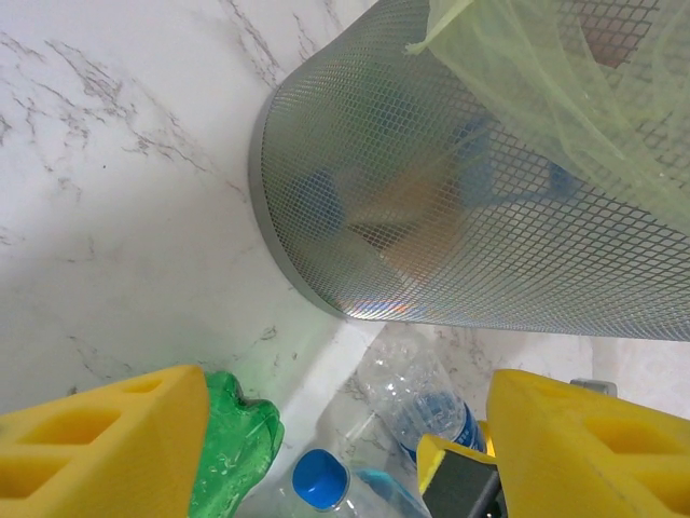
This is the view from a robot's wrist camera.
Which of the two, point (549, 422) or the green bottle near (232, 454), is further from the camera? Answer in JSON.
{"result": "green bottle near (232, 454)"}
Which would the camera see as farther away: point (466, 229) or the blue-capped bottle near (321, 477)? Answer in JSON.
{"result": "blue-capped bottle near (321, 477)"}
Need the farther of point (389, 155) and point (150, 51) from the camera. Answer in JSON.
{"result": "point (150, 51)"}
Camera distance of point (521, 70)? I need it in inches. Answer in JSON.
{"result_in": 5.3}
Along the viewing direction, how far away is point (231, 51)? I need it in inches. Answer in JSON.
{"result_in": 11.5}
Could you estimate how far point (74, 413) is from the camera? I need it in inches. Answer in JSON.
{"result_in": 2.8}
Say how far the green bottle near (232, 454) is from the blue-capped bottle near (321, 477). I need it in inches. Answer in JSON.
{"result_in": 3.2}
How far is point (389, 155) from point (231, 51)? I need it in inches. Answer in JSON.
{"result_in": 6.7}
